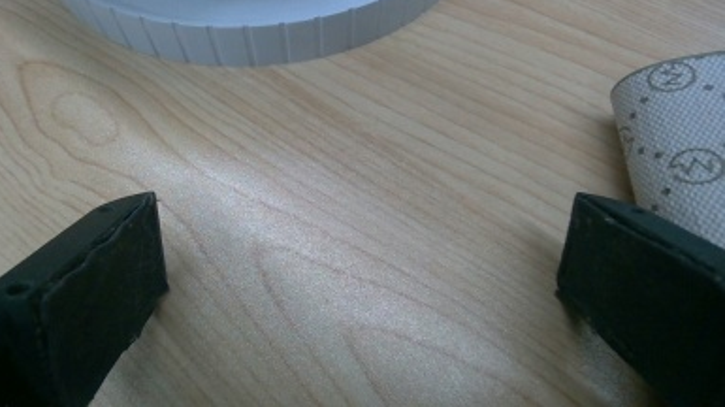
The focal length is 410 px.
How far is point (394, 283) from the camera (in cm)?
9.5
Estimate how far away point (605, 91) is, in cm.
12.1
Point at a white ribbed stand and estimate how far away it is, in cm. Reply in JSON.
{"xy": [272, 8], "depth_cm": 11.8}
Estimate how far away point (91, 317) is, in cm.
6.2
